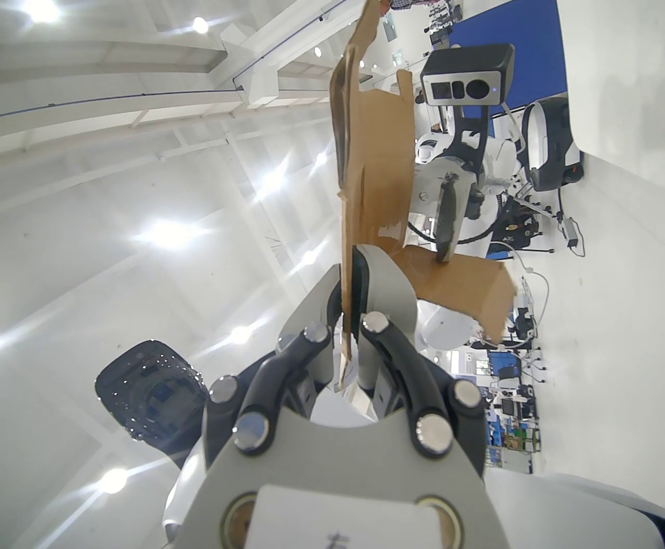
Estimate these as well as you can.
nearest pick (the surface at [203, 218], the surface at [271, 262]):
surface at [203, 218]
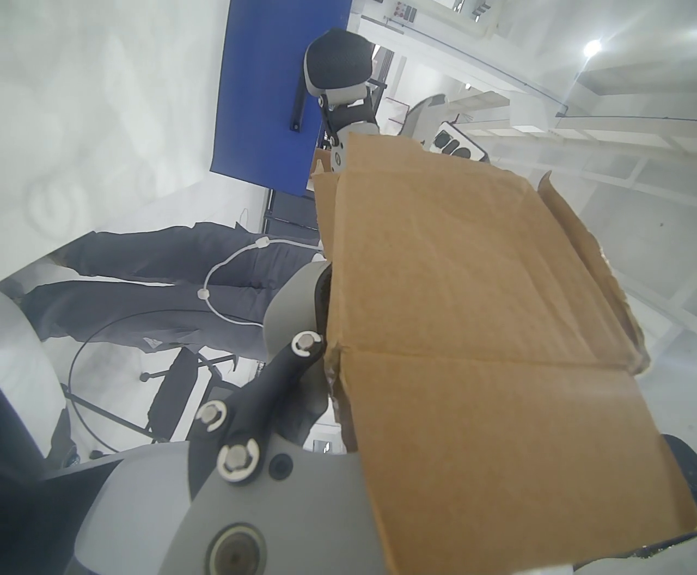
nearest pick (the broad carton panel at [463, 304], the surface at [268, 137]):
broad carton panel at [463, 304]
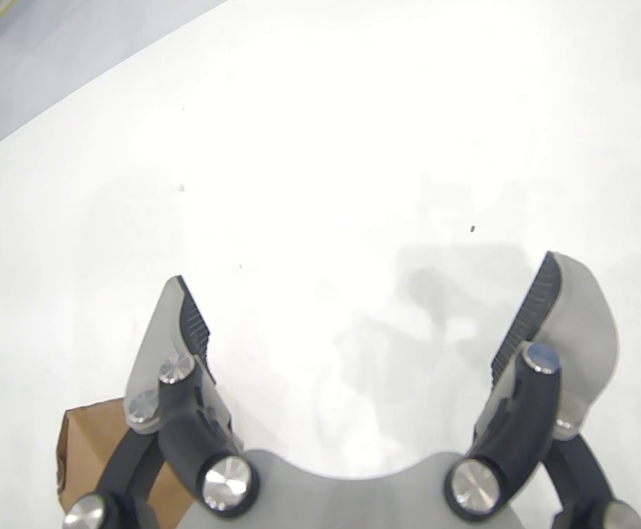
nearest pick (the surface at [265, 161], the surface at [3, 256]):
surface at [265, 161]
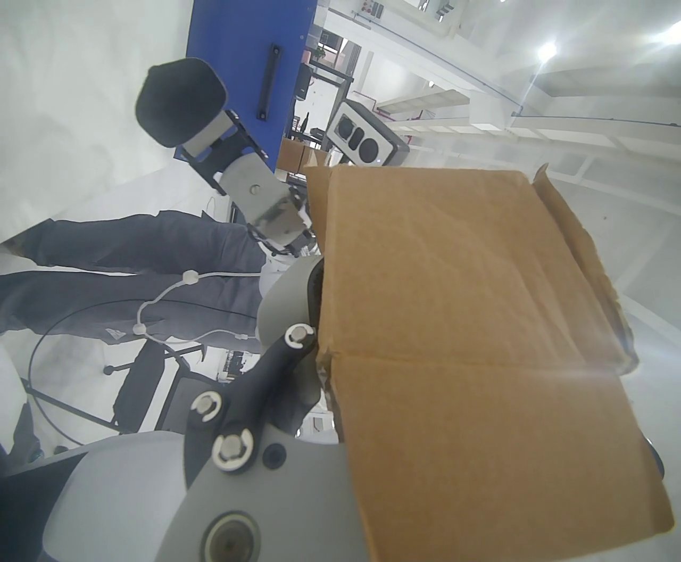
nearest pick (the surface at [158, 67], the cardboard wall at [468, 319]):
cardboard wall at [468, 319]
